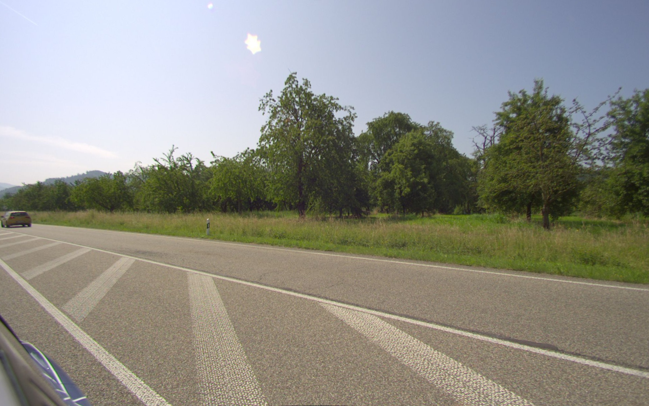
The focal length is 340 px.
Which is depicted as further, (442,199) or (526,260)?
(442,199)

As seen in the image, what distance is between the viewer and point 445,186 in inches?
1209

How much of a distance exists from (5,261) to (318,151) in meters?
16.2

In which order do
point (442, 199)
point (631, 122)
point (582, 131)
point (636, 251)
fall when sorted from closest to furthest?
point (636, 251) → point (582, 131) → point (631, 122) → point (442, 199)

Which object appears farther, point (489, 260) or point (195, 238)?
point (195, 238)

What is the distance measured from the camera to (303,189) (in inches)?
953

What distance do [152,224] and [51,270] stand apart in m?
17.6

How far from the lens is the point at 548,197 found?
59.6ft

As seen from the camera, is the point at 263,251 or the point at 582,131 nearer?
the point at 263,251

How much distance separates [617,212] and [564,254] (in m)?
16.5

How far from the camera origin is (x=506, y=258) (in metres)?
9.42

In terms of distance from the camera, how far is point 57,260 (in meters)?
9.98

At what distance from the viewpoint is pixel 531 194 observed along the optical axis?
58.7ft

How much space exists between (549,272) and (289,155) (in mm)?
17493

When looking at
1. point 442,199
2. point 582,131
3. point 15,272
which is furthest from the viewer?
point 442,199

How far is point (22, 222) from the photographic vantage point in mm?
29459

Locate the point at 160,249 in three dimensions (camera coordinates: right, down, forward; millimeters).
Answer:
(-5912, 1719, 12505)

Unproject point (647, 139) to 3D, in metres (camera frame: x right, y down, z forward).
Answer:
(19.03, -3.49, 19.58)

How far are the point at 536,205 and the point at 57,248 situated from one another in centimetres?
2318

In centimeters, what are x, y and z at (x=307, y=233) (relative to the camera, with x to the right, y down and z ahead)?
(-53, 137, 1507)

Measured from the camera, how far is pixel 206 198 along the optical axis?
3960 centimetres

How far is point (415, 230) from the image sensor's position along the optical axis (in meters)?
12.8

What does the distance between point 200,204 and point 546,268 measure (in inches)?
1438
